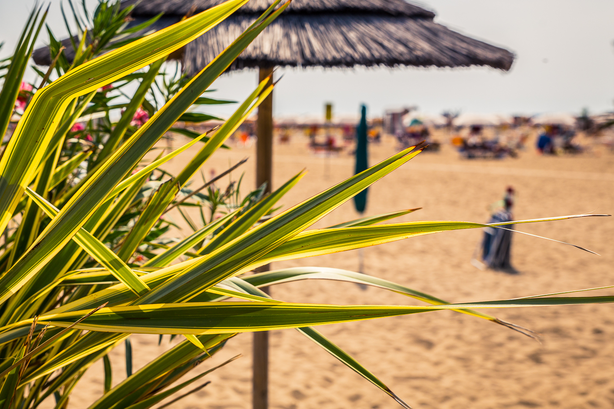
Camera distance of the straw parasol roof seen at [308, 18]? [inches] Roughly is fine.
118

